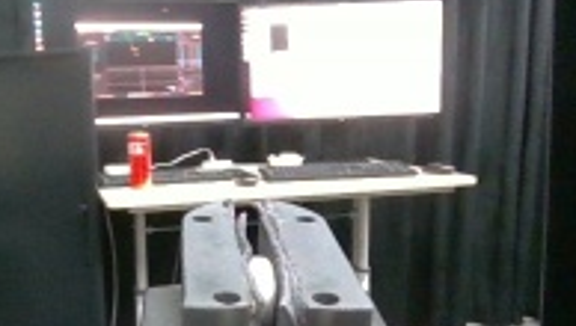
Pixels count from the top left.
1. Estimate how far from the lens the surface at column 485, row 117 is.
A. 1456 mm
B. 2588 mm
B. 2588 mm
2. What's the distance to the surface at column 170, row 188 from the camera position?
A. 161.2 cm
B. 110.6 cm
A. 161.2 cm
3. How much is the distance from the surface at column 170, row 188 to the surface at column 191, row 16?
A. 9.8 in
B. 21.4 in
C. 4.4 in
B. 21.4 in
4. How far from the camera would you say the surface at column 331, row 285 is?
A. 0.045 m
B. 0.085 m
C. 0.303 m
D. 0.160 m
B. 0.085 m
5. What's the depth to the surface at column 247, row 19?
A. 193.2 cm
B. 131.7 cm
A. 193.2 cm
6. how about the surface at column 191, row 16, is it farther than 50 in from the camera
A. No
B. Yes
B. Yes
